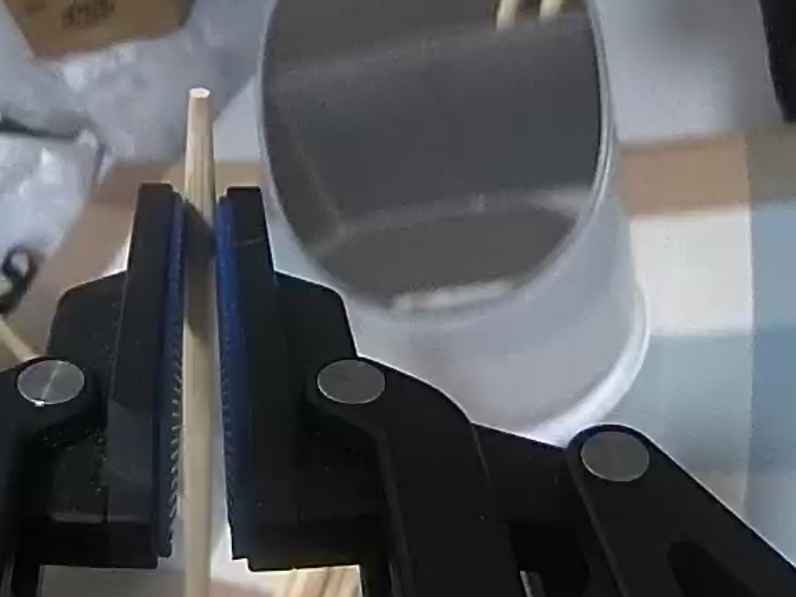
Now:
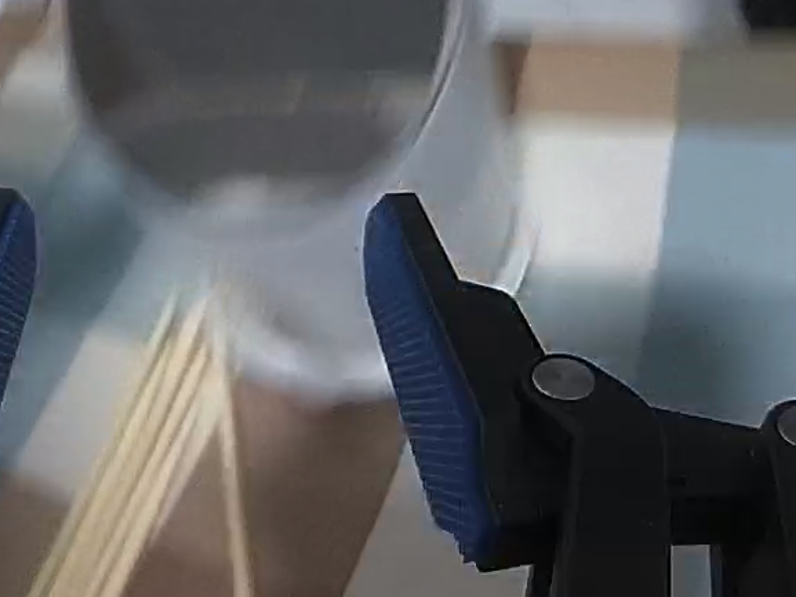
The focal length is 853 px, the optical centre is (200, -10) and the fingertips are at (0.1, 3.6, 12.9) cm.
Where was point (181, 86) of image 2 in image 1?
[369, 214]
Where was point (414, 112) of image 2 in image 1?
[577, 215]
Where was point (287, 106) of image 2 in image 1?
[468, 221]
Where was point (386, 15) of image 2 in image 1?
[546, 134]
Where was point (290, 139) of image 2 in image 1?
[470, 251]
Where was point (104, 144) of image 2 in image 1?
[306, 269]
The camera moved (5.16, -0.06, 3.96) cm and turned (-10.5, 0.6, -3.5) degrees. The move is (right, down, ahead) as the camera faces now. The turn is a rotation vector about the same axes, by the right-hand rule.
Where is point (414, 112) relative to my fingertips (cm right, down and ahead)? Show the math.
Same point in image 1: (577, 215)
Lens distortion: too large to triangulate
Depth by eye ≈ 17.9 cm
Right of the camera = (x - centre x) * depth / focal length = (414 - 200) * 17.9 / 853 = 4.5 cm
Down from the camera = (y - centre y) * depth / focal length = (112 - (-10)) * 17.9 / 853 = 2.6 cm
Offset = (right, down, depth) - fingertips = (4.5, 2.6, 17.9) - (0.1, 3.6, 12.9) = (4.4, -1.0, 5.0) cm
Between the fingers? no
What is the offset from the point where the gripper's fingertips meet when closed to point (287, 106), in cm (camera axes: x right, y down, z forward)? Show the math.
Same point in image 1: (468, 221)
Lens distortion: too large to triangulate
Depth by eye ≈ 20.1 cm
Right of the camera = (x - centre x) * depth / focal length = (287 - 200) * 20.1 / 853 = 2.1 cm
Down from the camera = (y - centre y) * depth / focal length = (106 - (-10)) * 20.1 / 853 = 2.7 cm
Offset = (right, down, depth) - fingertips = (2.1, 2.7, 20.1) - (0.1, 3.6, 12.9) = (2.0, -0.9, 7.2) cm
Between the fingers? no
